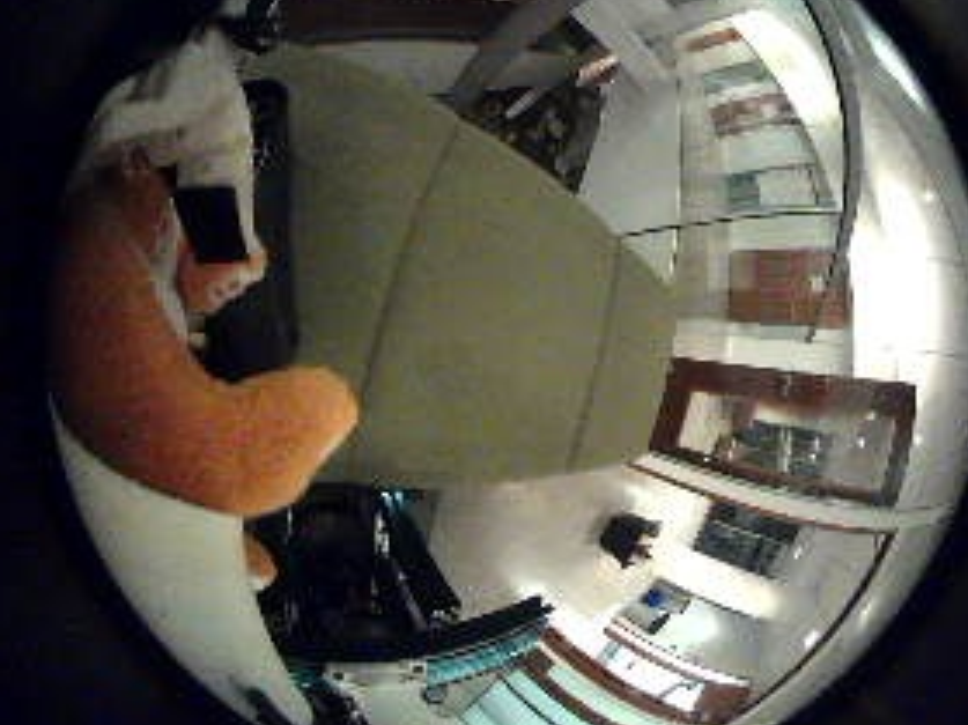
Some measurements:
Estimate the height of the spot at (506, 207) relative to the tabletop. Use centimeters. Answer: 0
